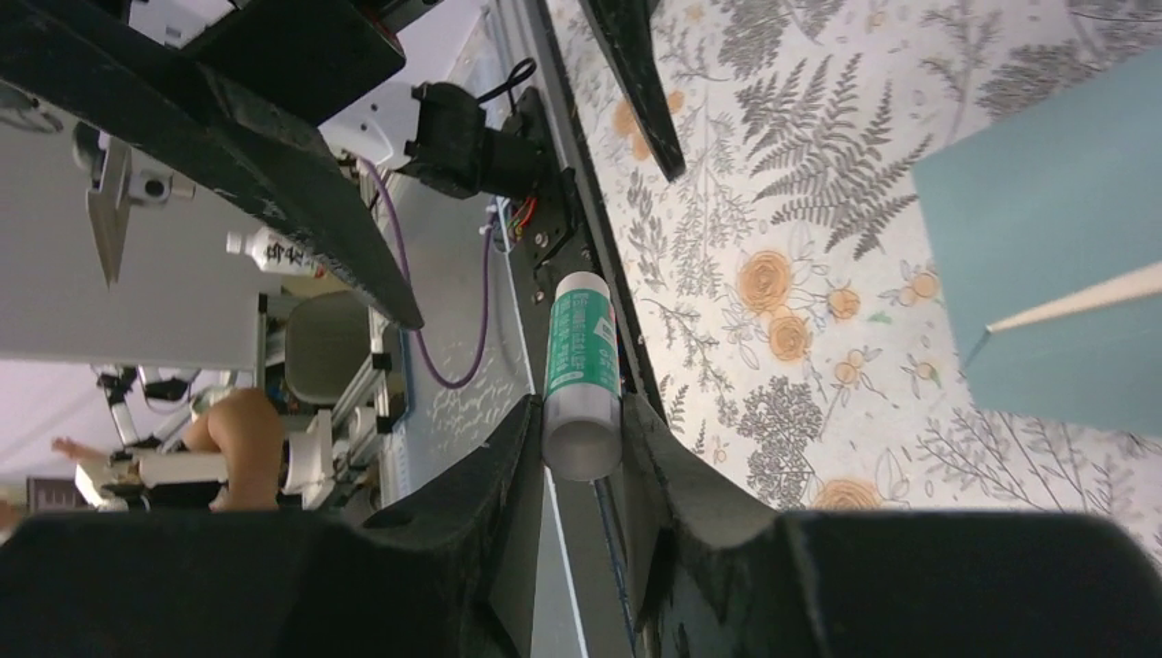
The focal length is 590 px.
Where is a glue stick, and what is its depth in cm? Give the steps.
Location: (583, 383)
Endpoints: (547, 376), (618, 376)
Apparent span = 618 − 547 = 71 px
Real span ≈ 1.7 cm
Distance = focal length × real span ÷ apparent span = 590 × 1.7 ÷ 71 = 14.1 cm
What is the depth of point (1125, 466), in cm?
23.0
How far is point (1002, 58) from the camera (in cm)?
27.8
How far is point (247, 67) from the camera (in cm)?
16.3
